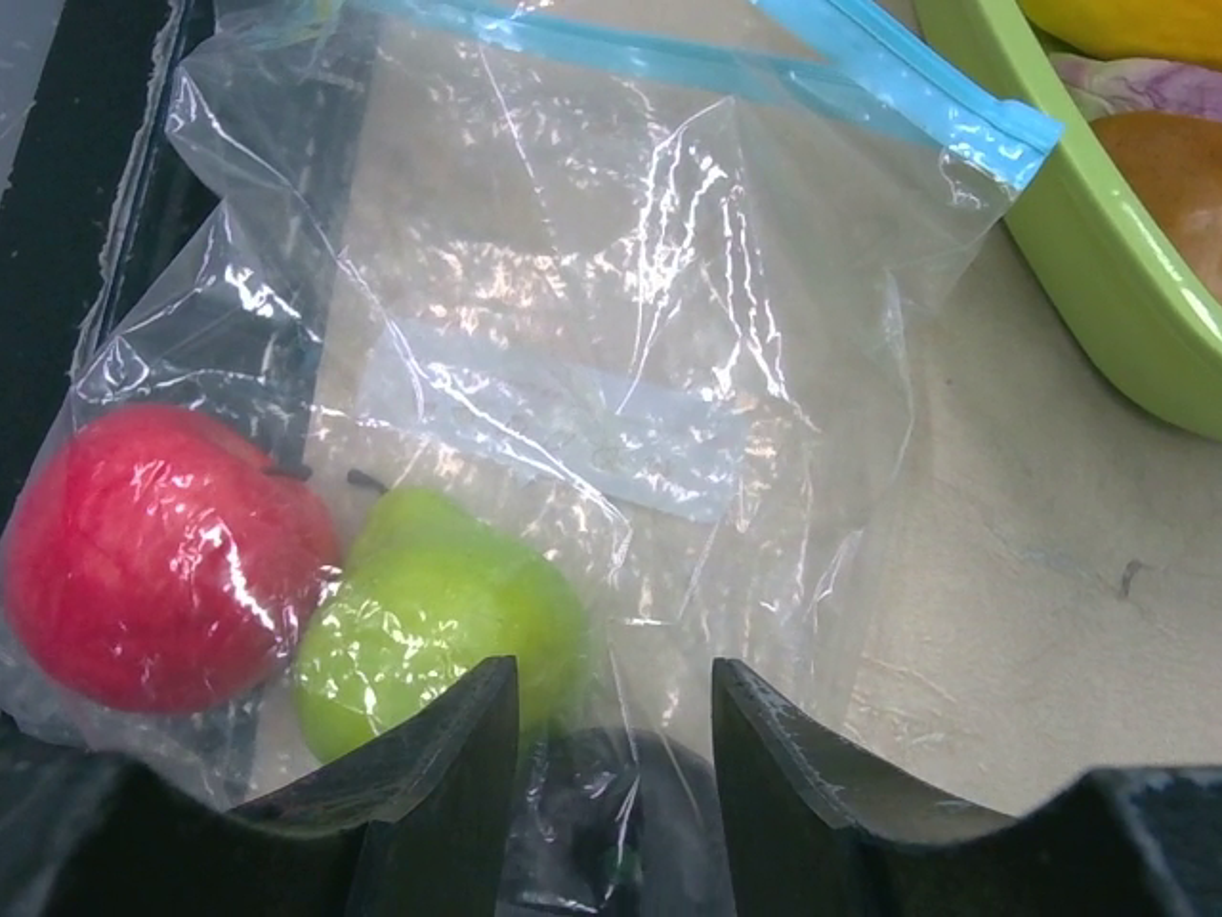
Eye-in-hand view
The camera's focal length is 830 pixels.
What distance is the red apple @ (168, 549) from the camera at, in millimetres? 188 millimetres
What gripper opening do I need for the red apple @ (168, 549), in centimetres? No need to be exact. 7 centimetres
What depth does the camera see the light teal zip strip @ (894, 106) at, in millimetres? 177 millimetres
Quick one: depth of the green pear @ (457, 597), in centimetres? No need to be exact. 19 centimetres
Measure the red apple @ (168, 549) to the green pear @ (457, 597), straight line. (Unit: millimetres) 66 millimetres
